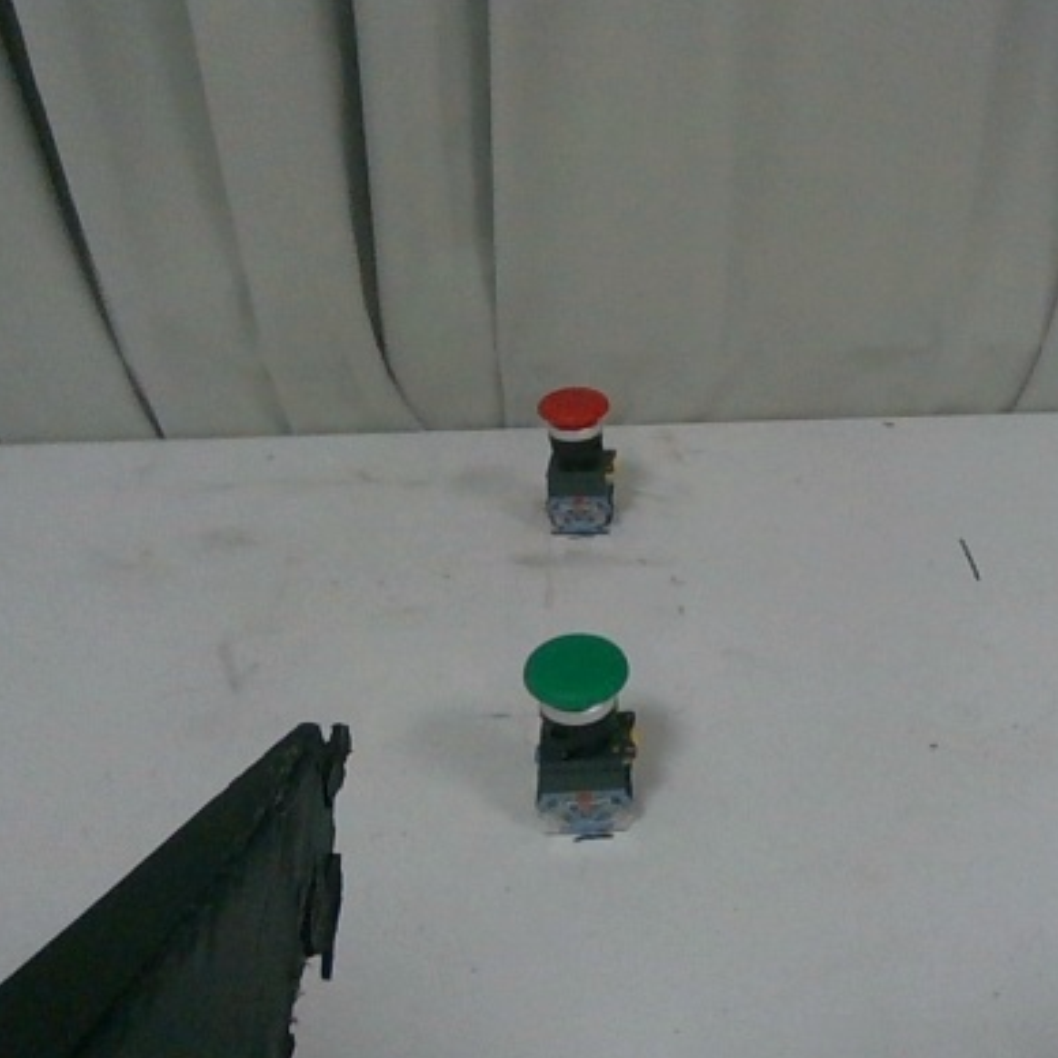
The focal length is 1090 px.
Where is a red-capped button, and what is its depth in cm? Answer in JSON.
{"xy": [571, 410], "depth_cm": 57.5}
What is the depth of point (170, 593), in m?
0.570
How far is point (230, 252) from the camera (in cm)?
62.8
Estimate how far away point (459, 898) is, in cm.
40.3
